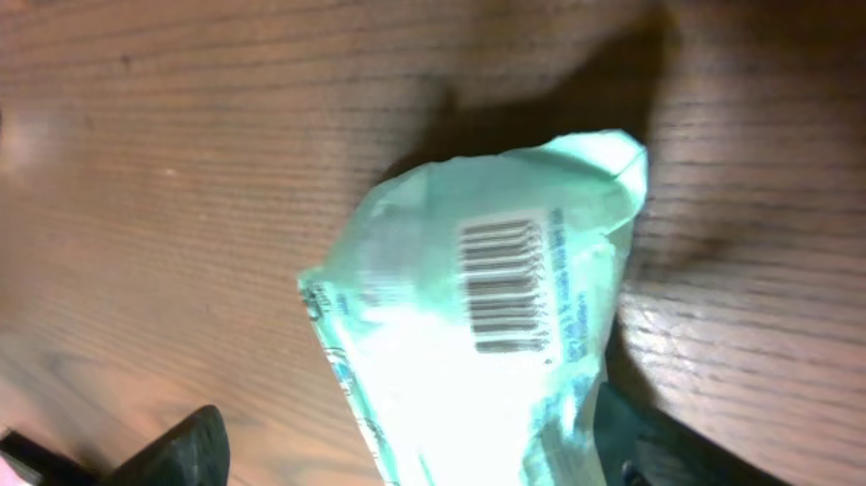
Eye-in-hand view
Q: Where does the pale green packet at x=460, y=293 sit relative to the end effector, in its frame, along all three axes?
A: 1.1cm right; 3.3cm up; 0.2cm back.
